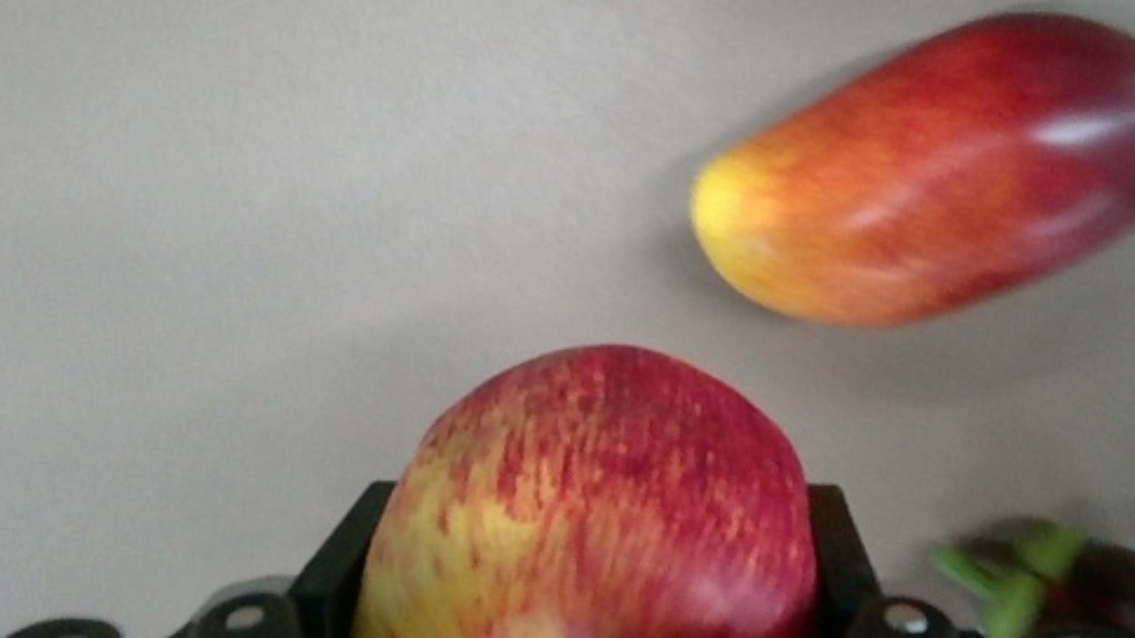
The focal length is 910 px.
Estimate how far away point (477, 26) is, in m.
0.27
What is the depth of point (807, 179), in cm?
21.7
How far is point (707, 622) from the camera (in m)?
0.12
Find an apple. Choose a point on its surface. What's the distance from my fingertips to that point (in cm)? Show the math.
Where the fingertips would meet: at (602, 553), depth ≈ 16.4 cm
Apple: at (592, 575), depth ≈ 11.3 cm
Forward = object depth - fingertip depth = 11.3 - 16.4 = -5.1 cm
Right of the fingertips ≈ 0.2 cm
Down from the fingertips ≈ -1.6 cm
Distance = √(forward² + right² + down²) = √((-5.1)² + 0.2² + (-1.6)²) = 5.3 cm
